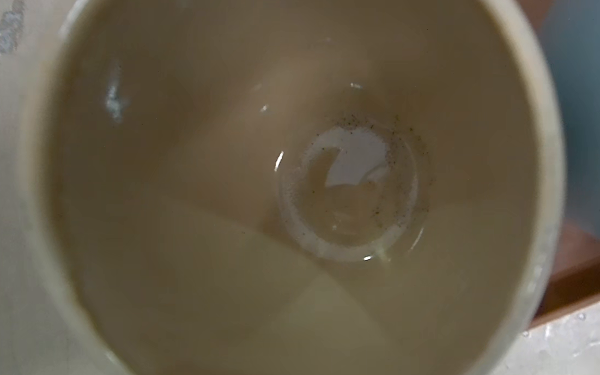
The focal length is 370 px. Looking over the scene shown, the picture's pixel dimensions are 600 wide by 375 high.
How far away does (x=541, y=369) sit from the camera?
0.407ft

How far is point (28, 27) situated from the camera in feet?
0.61

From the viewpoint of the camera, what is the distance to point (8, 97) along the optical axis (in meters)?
0.19

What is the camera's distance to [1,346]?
0.627 ft

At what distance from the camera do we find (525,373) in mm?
126

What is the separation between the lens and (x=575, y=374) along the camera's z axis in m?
0.12

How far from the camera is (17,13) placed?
189 millimetres

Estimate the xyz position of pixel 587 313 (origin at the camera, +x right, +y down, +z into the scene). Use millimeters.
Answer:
(110, 45, 120)

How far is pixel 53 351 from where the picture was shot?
18.4 centimetres

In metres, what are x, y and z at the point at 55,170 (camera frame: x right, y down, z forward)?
(-0.037, -0.002, 0.066)

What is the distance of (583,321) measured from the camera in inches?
4.73

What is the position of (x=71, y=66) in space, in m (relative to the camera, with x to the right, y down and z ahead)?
(-0.034, -0.017, 0.065)
